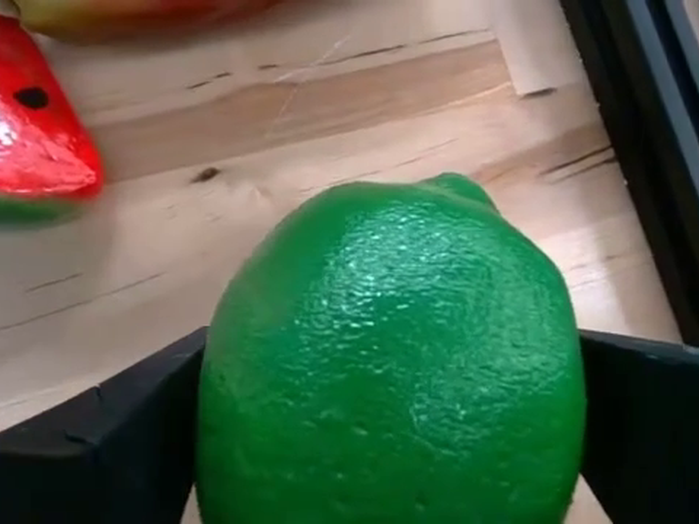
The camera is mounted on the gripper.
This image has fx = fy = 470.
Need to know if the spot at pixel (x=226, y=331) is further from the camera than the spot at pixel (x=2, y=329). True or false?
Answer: False.
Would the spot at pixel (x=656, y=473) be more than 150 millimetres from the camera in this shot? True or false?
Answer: False.
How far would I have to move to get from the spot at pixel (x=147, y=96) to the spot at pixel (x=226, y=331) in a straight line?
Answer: 78 millimetres.
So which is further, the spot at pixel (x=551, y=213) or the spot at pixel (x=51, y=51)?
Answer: The spot at pixel (x=551, y=213).
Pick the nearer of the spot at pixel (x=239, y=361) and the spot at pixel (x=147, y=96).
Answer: The spot at pixel (x=239, y=361).
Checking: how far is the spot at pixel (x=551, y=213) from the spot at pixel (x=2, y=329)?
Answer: 148 millimetres.
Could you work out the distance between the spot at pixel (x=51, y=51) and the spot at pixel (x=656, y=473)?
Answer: 155 millimetres.
